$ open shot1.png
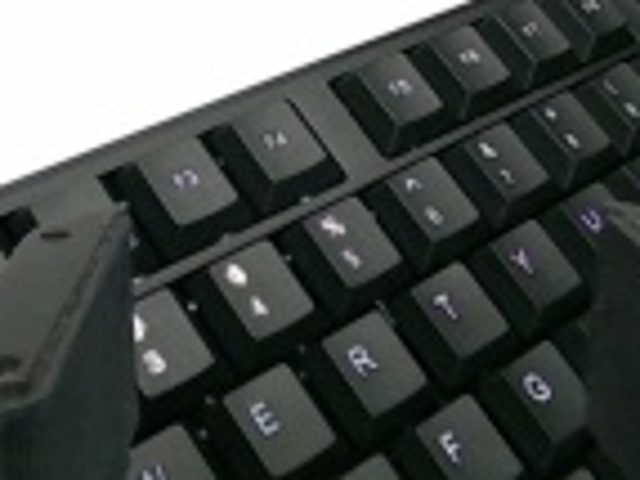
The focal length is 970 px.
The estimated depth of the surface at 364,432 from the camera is 14.9 centimeters.
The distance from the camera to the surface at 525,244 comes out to 17.3 centimeters.
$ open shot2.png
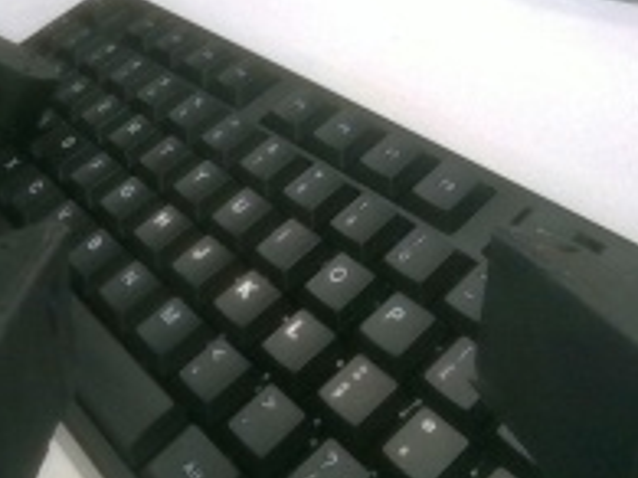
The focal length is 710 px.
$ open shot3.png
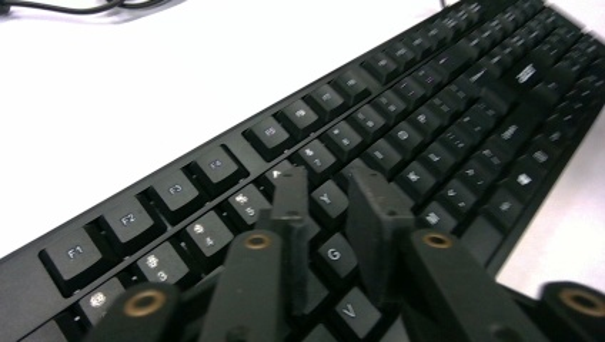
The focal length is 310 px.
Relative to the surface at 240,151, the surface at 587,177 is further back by 6.3 centimeters.
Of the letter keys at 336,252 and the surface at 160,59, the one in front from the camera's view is the letter keys at 336,252.
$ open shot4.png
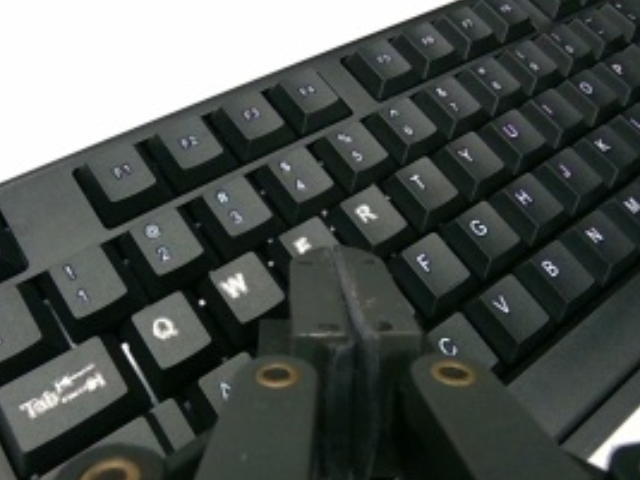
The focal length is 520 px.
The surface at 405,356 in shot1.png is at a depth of 15.5 centimeters.
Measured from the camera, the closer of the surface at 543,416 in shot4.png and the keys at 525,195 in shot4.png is the surface at 543,416 in shot4.png.
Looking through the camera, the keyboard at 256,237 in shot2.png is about 19.8 centimeters away.
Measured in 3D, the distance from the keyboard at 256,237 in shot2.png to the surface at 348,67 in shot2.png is 10.3 centimeters.
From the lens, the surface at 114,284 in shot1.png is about 9.4 centimeters away.
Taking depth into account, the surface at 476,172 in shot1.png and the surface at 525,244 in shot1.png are 1.6 centimeters apart.
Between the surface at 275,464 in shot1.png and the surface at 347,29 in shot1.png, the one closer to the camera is the surface at 275,464 in shot1.png.
